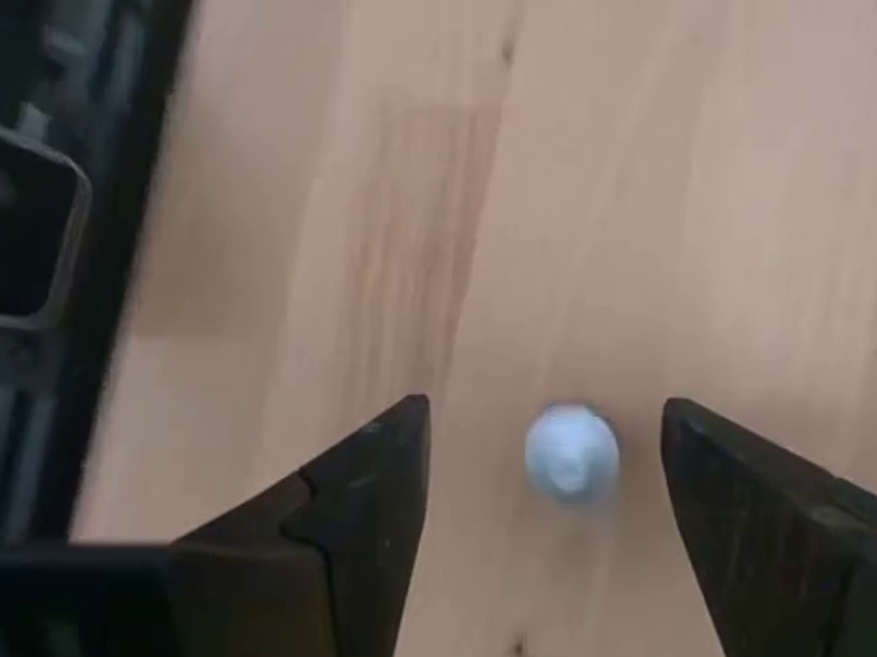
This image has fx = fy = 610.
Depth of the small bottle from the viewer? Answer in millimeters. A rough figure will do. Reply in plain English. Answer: It's about 130 mm away.
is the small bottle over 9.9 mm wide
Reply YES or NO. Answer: YES
